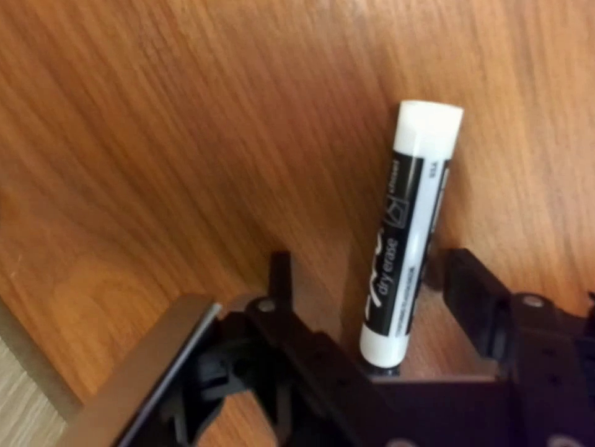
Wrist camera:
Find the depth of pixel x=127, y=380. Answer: ~0.093 meters.
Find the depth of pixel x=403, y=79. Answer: ~0.141 meters.
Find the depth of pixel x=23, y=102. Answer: ~0.139 meters.
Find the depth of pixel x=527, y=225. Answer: ~0.160 meters.
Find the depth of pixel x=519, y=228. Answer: ~0.160 meters.
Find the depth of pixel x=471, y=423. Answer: ~0.084 meters.
